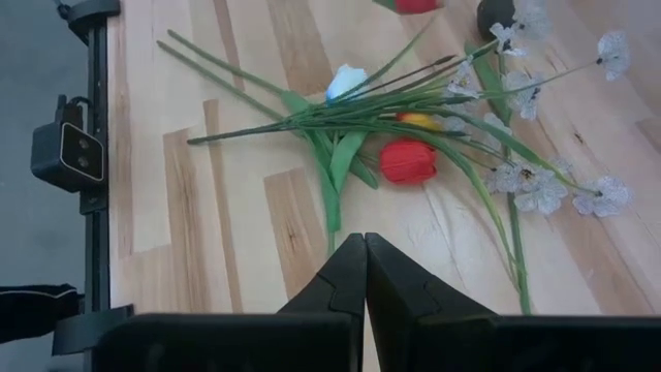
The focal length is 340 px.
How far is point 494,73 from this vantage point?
32.6cm

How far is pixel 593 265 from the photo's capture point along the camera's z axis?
25.6 cm

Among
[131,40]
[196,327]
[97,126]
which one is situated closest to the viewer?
[196,327]

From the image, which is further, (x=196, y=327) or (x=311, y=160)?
(x=311, y=160)

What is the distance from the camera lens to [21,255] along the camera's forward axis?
46.51 inches

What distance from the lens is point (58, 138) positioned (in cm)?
26.8

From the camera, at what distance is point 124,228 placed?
29.4 cm

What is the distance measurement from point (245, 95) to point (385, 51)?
152mm

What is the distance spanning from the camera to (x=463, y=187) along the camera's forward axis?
28.7 centimetres

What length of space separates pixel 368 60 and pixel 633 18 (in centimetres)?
27.5

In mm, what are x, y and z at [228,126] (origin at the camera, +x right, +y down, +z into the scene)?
(-100, -59, 326)

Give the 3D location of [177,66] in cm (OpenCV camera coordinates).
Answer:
(-16.6, -13.0, 35.9)

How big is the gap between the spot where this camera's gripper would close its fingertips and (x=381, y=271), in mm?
30

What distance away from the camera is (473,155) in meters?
0.28

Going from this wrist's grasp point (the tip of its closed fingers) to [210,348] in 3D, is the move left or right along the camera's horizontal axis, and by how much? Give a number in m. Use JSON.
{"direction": "left", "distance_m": 0.024}

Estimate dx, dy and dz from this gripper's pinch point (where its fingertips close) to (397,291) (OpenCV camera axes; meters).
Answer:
(0.003, 0.003, -0.041)

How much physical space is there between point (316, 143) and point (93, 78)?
0.878 feet

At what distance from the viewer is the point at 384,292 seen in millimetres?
78

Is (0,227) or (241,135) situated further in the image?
(0,227)

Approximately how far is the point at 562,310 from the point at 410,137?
172mm

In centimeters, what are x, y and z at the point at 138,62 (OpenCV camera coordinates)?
(-21.1, -13.7, 36.5)

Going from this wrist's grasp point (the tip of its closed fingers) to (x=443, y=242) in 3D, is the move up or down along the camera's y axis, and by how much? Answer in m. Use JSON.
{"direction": "down", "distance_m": 0.026}

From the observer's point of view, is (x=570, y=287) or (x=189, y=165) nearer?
(x=570, y=287)

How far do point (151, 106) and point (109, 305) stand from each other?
0.19 metres

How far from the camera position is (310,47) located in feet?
1.17

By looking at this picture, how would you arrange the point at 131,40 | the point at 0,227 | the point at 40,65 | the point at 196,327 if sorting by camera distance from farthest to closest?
the point at 40,65
the point at 0,227
the point at 131,40
the point at 196,327

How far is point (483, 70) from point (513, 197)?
5.26 inches
